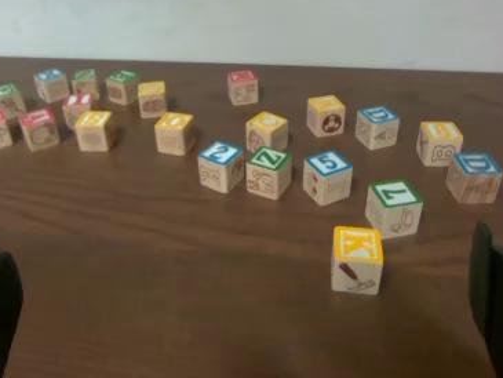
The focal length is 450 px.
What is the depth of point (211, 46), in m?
0.633
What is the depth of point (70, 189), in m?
0.403
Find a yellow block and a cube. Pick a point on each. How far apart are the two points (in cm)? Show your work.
Yellow block: pixel (357, 246), depth: about 29.1 cm
Cube: pixel (394, 204), depth: about 32.4 cm
Offset across the image: about 4.2 cm
Depth offset = 32.4 - 29.1 = 3.3 cm
Distance = sqrt(offset across the image^2 + depth offset^2) = sqrt(4.2^2 + 3.3^2) = 5.3 cm
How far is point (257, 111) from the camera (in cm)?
51.7
